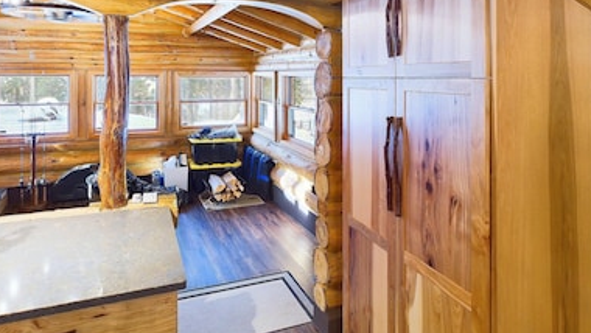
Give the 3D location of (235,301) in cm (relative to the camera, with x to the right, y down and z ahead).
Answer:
(-50, 109, 323)

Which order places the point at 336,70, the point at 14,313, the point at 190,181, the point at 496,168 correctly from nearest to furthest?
the point at 14,313 < the point at 496,168 < the point at 336,70 < the point at 190,181

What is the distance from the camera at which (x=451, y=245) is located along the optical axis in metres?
1.68

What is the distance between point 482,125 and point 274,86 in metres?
4.61

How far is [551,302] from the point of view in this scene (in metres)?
1.66

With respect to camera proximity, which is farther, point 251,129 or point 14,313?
point 251,129

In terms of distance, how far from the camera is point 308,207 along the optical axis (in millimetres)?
4800

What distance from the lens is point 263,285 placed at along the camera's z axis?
349 cm

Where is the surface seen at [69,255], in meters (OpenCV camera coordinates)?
(-0.90, 0.35, 1.50)

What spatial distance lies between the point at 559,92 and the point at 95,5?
2.20 m

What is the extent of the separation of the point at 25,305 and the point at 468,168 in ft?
5.22

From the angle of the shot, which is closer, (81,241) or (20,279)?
(20,279)

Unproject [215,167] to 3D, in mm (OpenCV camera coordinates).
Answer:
(-1291, 1, 6138)

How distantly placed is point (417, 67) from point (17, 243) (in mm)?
1882

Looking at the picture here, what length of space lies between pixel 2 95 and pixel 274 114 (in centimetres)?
403

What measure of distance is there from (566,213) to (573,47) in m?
0.66

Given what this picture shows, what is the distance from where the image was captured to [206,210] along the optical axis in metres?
5.50

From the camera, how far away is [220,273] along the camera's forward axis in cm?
370

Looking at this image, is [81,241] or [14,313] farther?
[81,241]

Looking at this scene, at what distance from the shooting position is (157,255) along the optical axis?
1.54 metres

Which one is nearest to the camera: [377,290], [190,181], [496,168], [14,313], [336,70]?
[14,313]

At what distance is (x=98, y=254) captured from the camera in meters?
1.54

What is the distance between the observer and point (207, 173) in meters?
6.34
